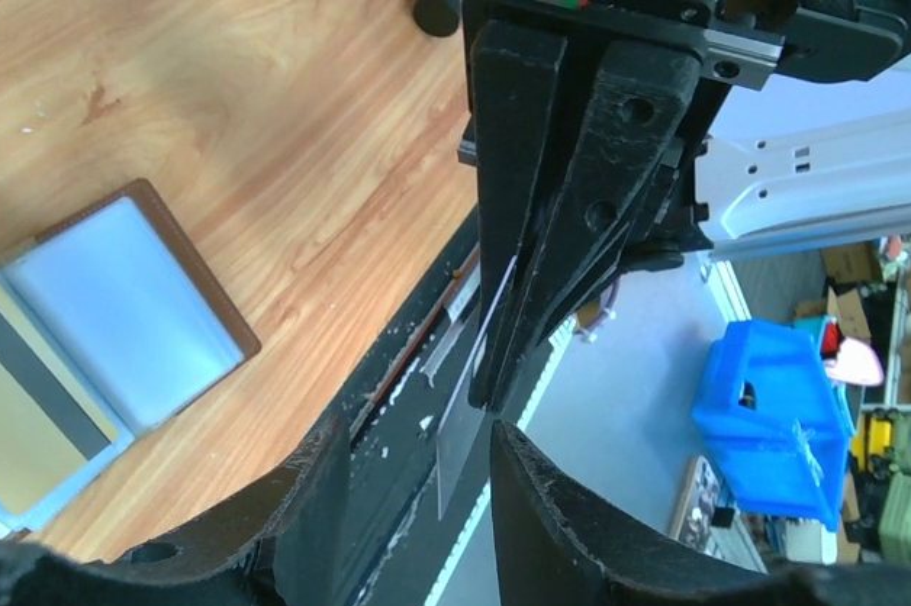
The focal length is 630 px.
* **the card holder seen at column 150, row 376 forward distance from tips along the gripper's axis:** 3.9 inches
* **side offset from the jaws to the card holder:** 5.1 inches left
